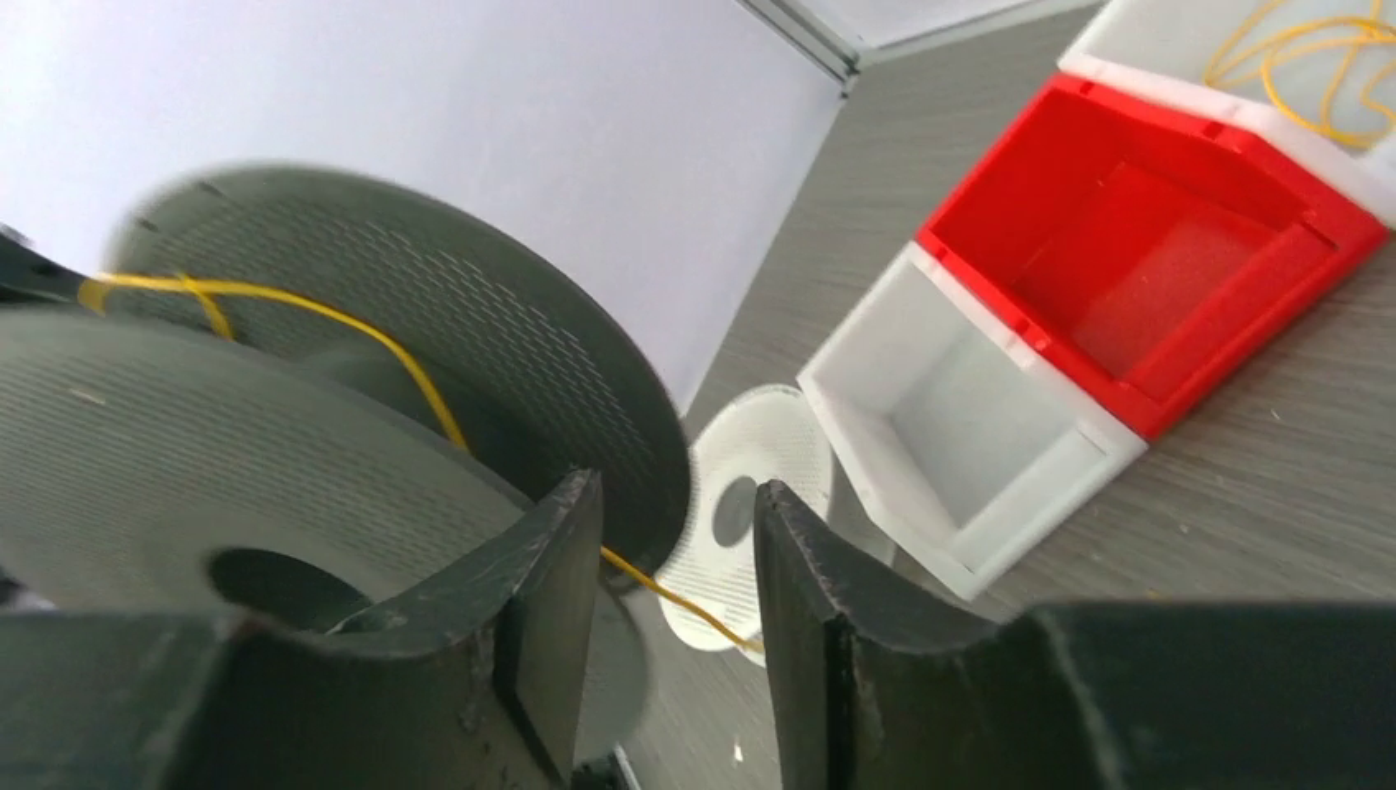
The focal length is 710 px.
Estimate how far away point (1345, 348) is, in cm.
30.4
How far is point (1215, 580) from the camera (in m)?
0.310
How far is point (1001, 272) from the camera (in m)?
0.463
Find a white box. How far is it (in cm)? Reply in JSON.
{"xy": [977, 443], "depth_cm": 44.5}
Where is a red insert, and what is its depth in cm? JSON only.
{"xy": [1136, 231], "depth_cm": 40.8}
